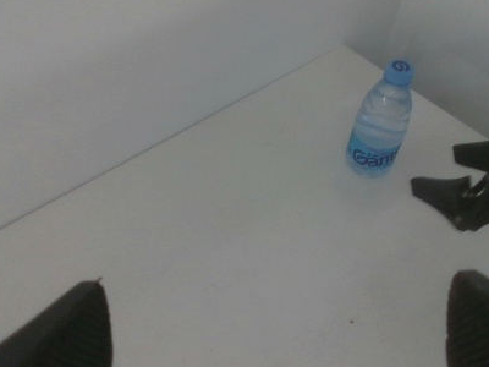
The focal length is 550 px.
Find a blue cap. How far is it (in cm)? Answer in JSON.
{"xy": [399, 71], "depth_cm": 63.7}
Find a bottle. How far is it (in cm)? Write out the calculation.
Location: (385, 109)
Edge pixels: (363, 175), (402, 60)
Apparent size = √((402 - 363)² + (175 - 60)²) = 121 px
True size ≈ 15.6 cm
Depth = focal length × true size / apparent size = 550 × 15.6 / 121 = 70.9 cm
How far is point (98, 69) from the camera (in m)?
0.597
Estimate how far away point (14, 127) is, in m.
0.567
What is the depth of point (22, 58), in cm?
52.4
